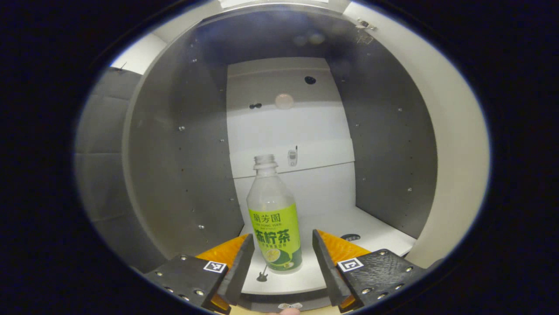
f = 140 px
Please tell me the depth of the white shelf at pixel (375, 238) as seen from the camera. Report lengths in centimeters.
Looks like 18.9 centimeters.
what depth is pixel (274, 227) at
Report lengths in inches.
Its depth is about 6.0 inches.
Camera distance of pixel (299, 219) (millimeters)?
Maybe 375 millimeters.
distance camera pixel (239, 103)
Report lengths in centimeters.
Estimated at 40.6 centimeters.
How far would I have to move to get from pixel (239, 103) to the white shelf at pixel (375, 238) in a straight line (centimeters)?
That's roughly 54.9 centimeters.
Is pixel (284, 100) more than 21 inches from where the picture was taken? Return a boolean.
false
